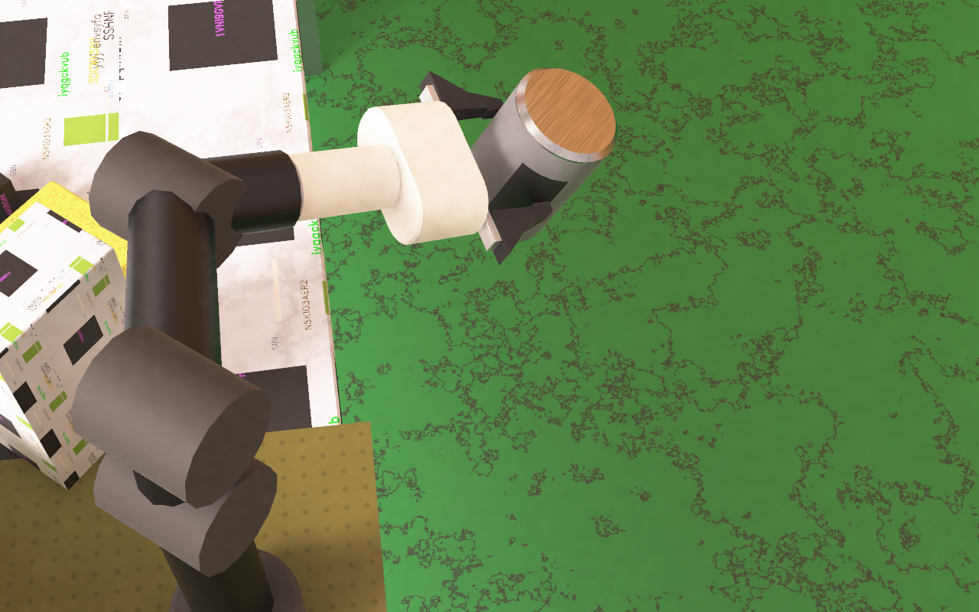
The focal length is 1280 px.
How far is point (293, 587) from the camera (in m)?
0.777
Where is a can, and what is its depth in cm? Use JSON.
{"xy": [544, 141], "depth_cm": 80.1}
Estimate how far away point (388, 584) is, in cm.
158.6
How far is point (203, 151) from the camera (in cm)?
101.8
